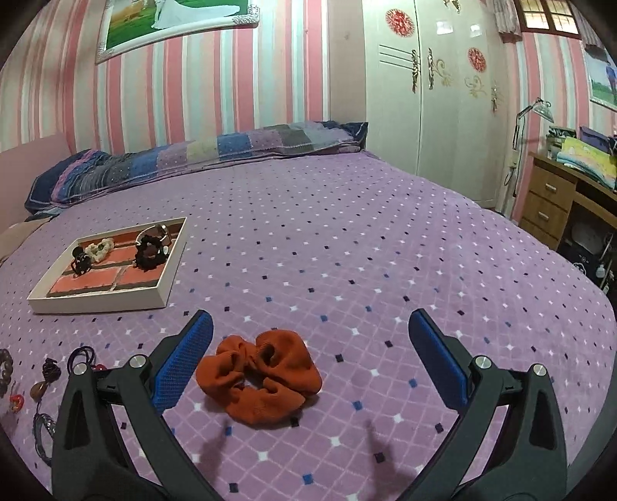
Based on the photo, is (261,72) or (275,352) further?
(261,72)

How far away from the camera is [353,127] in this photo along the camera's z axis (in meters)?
1.280

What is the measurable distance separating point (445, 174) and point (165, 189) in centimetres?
171.5

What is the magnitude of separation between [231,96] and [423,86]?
4.341 feet

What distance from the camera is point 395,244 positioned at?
38.1 centimetres

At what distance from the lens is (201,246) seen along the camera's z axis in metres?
0.404

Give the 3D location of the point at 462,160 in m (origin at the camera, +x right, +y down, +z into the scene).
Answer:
(1.169, -0.646, 1.450)

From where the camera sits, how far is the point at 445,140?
1.342 meters

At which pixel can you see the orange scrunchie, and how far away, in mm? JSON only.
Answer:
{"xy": [258, 376], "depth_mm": 166}

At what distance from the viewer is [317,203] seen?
21.97 inches

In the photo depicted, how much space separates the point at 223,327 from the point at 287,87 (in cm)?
178.4

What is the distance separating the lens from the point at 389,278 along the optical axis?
30.4 cm

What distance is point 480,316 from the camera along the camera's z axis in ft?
0.715

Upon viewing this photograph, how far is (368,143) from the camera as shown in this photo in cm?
124.6

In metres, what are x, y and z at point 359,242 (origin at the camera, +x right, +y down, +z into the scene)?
(0.086, -0.004, 0.393)

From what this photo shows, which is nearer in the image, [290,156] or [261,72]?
[290,156]

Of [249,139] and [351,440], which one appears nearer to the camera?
[351,440]

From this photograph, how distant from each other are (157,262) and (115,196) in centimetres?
81.8

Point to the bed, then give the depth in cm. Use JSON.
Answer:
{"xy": [347, 239], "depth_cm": 40.4}
